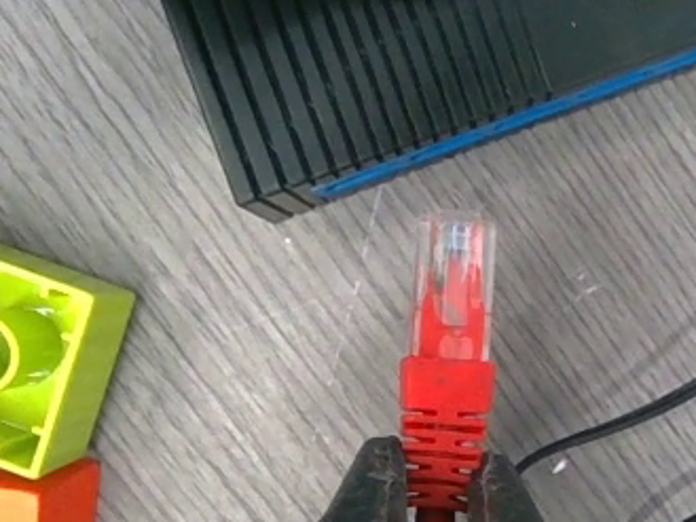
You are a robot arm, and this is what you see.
Prompt: Compute the depth of the spot at (328, 140) in camera coordinates. (in centimeters)
Response: 14.0 centimetres from the camera.

Prompt: How far away from the viewer does the spot at (34, 22) sit? (in centimeters)
Response: I'd estimate 17.6 centimetres.

Prompt: Estimate depth: the spot at (242, 254). (in centimeters)
Response: About 17.0 centimetres.

Prompt: Could you estimate how far the spot at (618, 222) is from the camera? (in centimeters)
Response: I'd estimate 16.0 centimetres.

Prompt: Could you estimate how far the spot at (259, 474) is from the camera? (in centimeters)
Response: Its depth is about 16.8 centimetres.

Prompt: depth of the spot at (58, 159)
(in centimeters)
Response: Estimated at 17.5 centimetres.

Prompt: distance from camera to the spot at (661, 64)? (in centimeters)
Response: Roughly 13.6 centimetres from the viewpoint.

Prompt: Can you estimate how far the spot at (618, 222) is from the spot at (661, 64)? (in centimeters)
Response: roughly 3.3 centimetres

